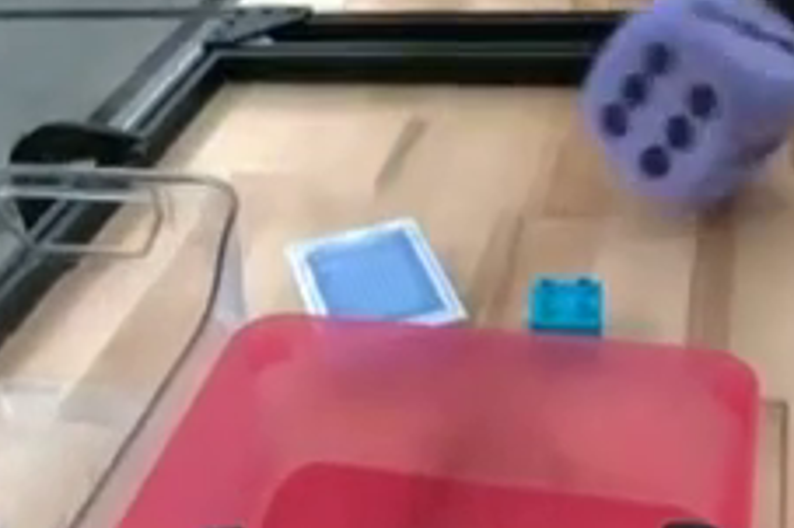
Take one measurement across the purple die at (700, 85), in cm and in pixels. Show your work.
True size ≈ 10.2 cm
Endpoints: (615, 171), (776, 10)
Size in pixels = √((776 - 615)² + (171 - 10)²) = 228 px
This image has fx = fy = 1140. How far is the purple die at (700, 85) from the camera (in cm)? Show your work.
Depth = focal length × true size / size in pixels = 1140 × 10.2 / 228 = 51.0 cm
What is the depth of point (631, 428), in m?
0.40
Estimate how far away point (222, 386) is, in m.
0.41
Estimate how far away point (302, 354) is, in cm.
42.7
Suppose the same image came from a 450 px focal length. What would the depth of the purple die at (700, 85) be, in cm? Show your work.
Depth = focal length × true size / size in pixels = 450 × 10.2 / 228 = 20.1 cm
